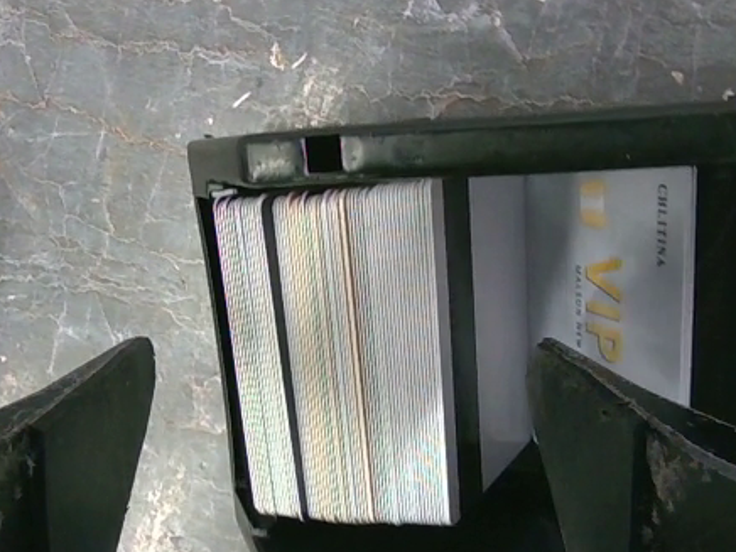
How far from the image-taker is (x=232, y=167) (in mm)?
136

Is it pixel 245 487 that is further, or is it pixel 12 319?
pixel 12 319

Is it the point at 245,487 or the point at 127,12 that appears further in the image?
the point at 127,12

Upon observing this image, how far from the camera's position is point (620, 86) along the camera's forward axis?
17.7 centimetres

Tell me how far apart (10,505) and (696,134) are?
0.371 feet

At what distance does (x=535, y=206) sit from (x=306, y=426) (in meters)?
0.081

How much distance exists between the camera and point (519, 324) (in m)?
0.179

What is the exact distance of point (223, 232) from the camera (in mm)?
157

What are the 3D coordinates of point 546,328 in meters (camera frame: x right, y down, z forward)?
(0.048, 0.014, 0.179)

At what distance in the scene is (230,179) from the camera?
0.139 metres

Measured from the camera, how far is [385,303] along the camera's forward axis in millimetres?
151

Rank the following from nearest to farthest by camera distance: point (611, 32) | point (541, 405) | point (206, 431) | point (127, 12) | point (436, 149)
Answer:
point (436, 149) → point (541, 405) → point (611, 32) → point (127, 12) → point (206, 431)

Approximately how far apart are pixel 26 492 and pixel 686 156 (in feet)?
0.362

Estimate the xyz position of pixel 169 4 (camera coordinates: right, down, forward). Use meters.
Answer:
(-0.062, -0.085, 0.204)

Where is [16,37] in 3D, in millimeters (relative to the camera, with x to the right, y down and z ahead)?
(-121, -82, 222)

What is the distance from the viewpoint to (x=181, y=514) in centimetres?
25.3

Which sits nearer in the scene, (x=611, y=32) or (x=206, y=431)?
(x=611, y=32)

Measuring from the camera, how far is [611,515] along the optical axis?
106mm

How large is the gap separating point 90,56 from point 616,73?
0.164 m

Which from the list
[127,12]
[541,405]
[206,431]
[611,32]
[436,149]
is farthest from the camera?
[206,431]

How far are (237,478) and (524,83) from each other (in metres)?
0.133

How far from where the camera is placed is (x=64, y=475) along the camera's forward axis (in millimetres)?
102

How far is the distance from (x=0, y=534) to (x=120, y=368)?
0.048 meters
